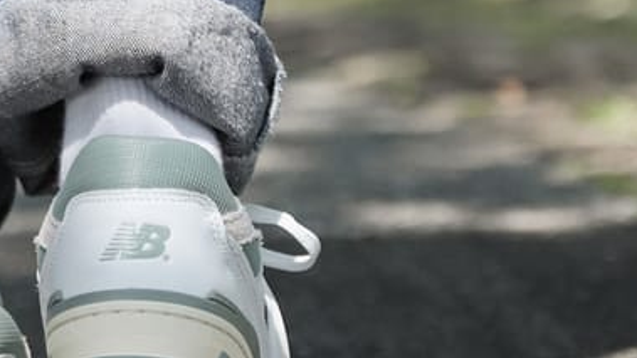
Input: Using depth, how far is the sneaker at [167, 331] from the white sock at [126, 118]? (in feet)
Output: Around 0.4 ft.
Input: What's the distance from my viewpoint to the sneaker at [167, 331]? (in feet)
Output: Around 4.6 ft.
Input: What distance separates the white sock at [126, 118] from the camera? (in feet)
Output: Around 4.8 ft.
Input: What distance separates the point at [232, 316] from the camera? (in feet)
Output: Around 4.7 ft.
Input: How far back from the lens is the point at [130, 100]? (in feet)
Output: Around 4.8 ft.
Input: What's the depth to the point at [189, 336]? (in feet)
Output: Around 4.6 ft.
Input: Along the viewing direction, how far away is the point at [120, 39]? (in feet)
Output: Around 4.8 ft.
